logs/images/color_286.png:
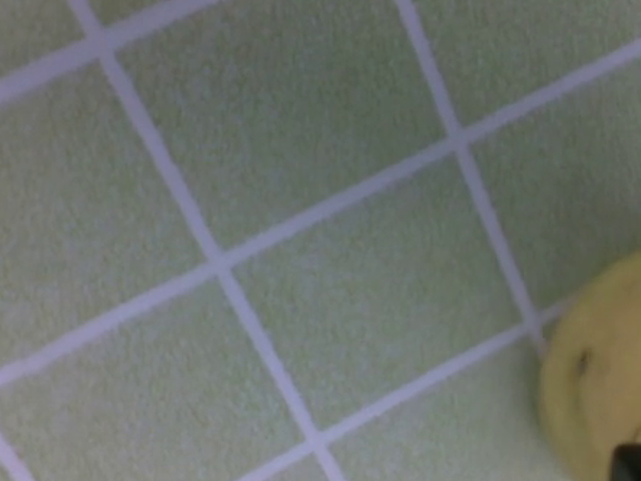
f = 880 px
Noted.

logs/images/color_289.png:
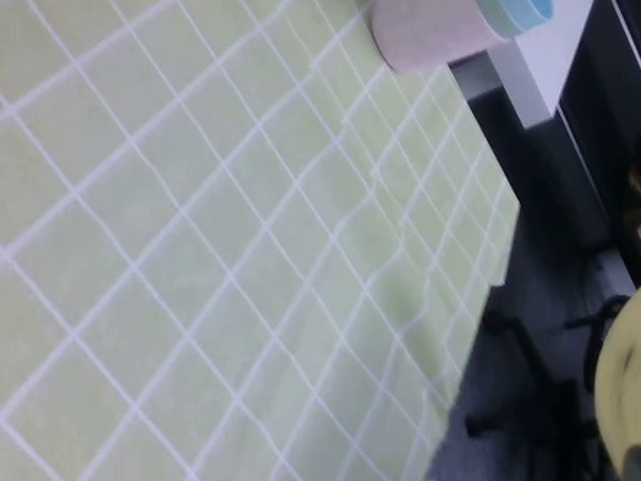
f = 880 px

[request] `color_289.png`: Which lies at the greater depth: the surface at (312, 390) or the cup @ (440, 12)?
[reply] The cup @ (440, 12)
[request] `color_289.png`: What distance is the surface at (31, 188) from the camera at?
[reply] 35.8 centimeters
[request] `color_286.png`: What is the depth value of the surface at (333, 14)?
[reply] 15.9 centimeters
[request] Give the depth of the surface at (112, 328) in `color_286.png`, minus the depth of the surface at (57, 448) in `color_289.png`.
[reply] -16.6 centimeters
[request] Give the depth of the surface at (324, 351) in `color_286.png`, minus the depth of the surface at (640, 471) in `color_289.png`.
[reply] 6.7 centimeters
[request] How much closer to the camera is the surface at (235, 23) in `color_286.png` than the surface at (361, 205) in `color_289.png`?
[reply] 40.9 centimeters
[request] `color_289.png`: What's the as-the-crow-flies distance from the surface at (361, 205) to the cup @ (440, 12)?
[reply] 15.7 centimeters
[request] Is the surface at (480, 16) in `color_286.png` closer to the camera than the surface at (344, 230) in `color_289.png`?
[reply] Yep
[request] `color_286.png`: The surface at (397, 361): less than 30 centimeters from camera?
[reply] Yep
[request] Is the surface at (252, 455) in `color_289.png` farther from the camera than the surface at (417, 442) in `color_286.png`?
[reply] Yep
